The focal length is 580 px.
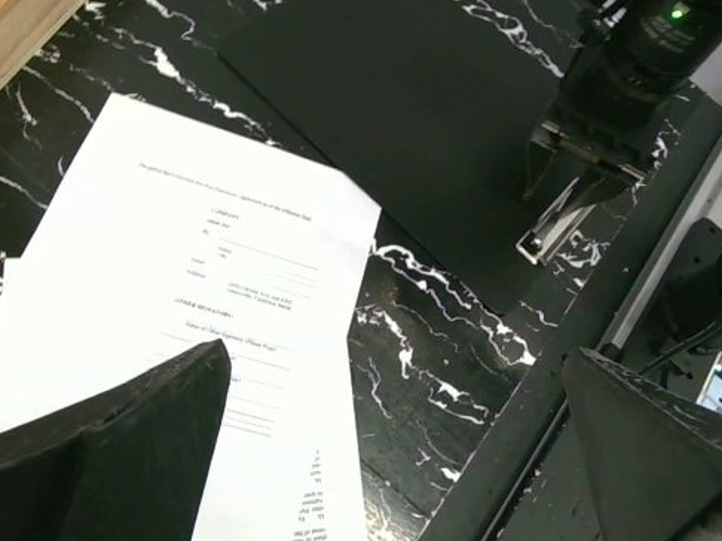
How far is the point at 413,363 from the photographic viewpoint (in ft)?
1.328

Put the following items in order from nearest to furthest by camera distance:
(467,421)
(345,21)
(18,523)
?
(18,523) → (467,421) → (345,21)

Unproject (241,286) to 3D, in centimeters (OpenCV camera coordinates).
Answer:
(-8.0, 1.1, 39.9)

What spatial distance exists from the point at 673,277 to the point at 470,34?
0.282m

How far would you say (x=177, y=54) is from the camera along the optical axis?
1.495 ft

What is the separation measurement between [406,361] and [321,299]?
2.89 inches

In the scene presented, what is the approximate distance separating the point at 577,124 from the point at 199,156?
0.266 metres

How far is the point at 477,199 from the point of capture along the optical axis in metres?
0.466

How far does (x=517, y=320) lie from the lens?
0.434 metres

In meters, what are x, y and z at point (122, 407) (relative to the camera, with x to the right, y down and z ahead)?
(-0.040, 0.023, 0.101)

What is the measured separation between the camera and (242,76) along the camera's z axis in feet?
1.510

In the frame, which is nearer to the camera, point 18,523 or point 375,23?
point 18,523

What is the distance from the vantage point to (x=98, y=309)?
0.374 metres

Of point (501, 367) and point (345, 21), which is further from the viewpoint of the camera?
point (345, 21)

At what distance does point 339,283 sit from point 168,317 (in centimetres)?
11.5

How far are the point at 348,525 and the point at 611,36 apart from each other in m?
0.343

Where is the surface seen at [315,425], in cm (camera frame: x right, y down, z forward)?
(-2.9, 10.0, 37.5)

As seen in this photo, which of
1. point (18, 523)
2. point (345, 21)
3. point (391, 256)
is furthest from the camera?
point (345, 21)

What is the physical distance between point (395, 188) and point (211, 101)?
152mm

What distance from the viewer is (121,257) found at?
0.389 meters

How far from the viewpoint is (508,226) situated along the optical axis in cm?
46.3

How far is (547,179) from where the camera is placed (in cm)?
47.3

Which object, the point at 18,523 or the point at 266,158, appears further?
the point at 266,158
